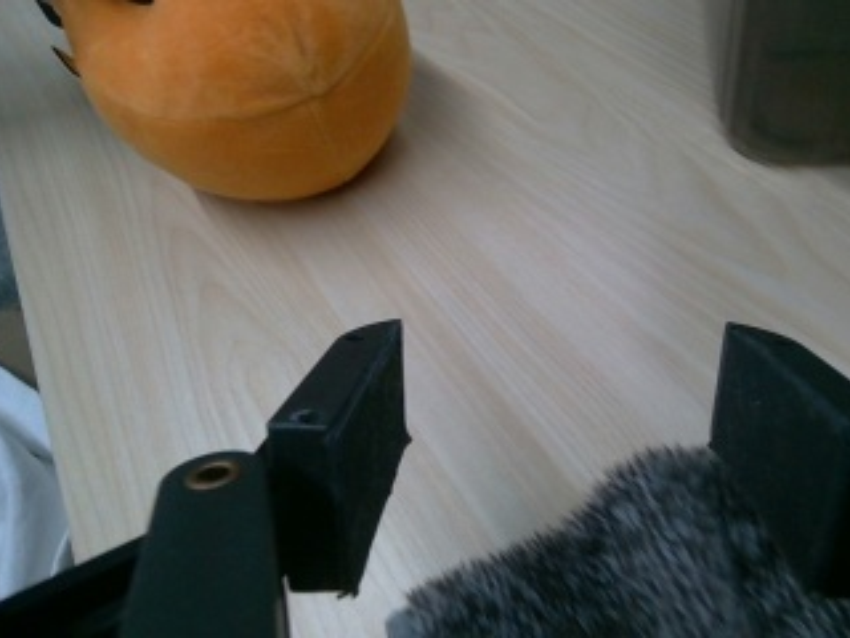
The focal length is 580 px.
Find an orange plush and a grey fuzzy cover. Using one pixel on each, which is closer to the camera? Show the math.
Orange plush: at (248, 89), depth ≈ 19.8 cm
Grey fuzzy cover: at (660, 564), depth ≈ 12.5 cm
Depths: 12.5 < 19.8
Closer to the camera: grey fuzzy cover
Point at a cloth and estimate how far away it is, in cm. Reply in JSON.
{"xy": [1, 498], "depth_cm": 26.9}
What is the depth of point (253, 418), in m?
0.194
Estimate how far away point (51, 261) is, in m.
0.254
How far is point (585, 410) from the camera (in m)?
0.180
